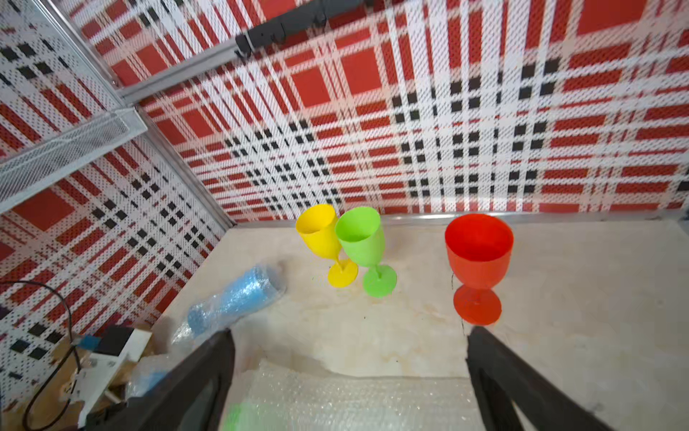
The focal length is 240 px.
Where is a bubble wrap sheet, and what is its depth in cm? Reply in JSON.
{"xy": [290, 400], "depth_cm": 41.0}
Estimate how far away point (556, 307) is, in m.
0.384
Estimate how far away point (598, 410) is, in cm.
29.4
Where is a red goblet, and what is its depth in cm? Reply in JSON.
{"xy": [479, 238], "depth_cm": 35.3}
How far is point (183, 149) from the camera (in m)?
0.738
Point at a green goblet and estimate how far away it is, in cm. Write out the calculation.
Location: (357, 228)
Edges: (353, 208), (378, 297)
Apparent span = sqrt((378 - 353)**2 + (297 - 208)**2) = 92 px
Physical span ~ 18.8 cm
Distance from the camera = focal length * physical span / apparent span = 240 * 18.8 / 92 = 49.0 cm
